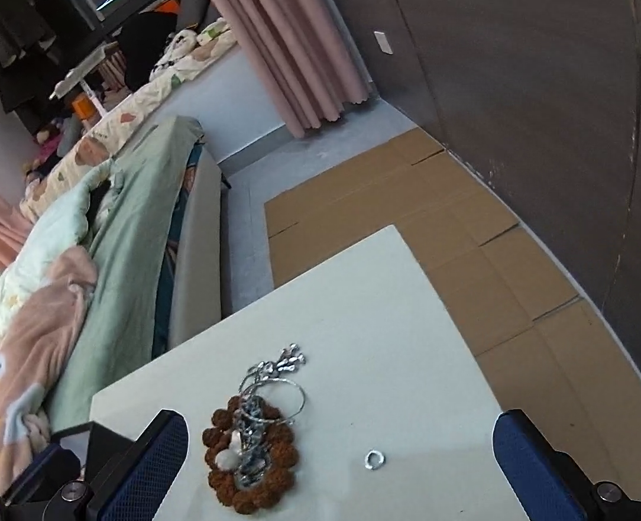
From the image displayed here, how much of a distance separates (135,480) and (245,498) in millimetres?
184

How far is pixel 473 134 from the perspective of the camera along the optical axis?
2.856 feet

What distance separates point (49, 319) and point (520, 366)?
3.013 feet

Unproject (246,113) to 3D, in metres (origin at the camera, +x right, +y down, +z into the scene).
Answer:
(-0.360, -0.721, 1.645)

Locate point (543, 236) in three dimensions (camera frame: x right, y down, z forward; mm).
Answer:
(519, -71, 742)

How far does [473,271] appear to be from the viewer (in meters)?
0.799

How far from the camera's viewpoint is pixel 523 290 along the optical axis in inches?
27.77

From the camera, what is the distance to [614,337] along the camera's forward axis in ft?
1.745

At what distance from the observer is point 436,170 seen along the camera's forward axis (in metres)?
1.106

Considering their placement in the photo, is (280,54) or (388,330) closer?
(388,330)

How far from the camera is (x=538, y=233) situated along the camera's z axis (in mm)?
761

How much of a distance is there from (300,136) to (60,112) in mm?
1957

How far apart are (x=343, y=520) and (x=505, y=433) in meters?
0.159

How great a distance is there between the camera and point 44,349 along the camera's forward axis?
514mm

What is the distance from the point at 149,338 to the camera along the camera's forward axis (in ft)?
2.012

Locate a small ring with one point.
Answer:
[375, 458]

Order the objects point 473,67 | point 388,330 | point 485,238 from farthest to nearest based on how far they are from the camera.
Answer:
1. point 485,238
2. point 473,67
3. point 388,330

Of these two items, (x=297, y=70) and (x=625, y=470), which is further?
(x=297, y=70)
